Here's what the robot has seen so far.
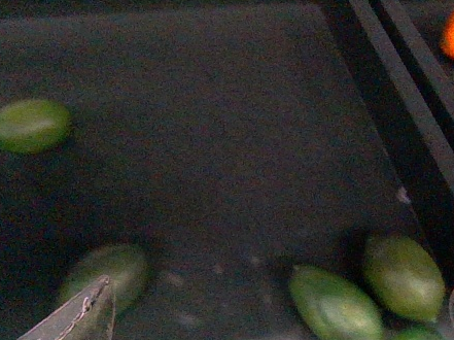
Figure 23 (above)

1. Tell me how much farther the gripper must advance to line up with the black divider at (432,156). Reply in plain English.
Along the tool axis, the black divider at (432,156) sits beyond the tool tip by 30 cm.
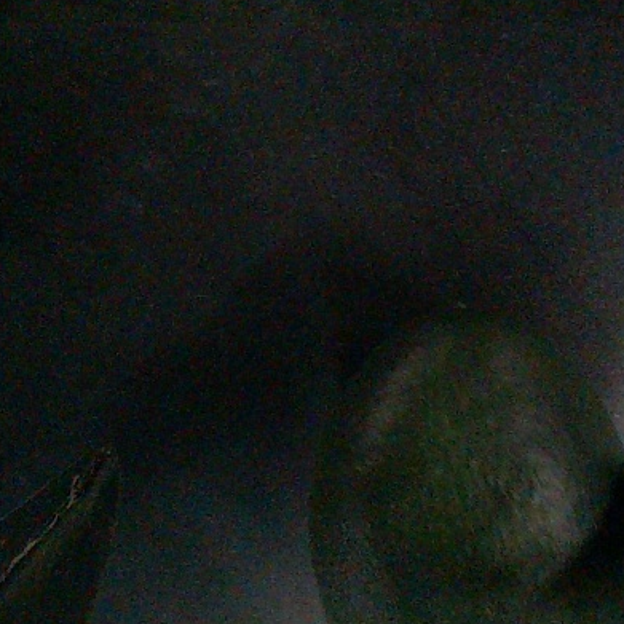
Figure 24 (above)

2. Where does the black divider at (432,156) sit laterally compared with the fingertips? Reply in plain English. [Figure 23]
With respect to the gripper tips, the lateral displacement of the black divider at (432,156) is 18 cm to the right.
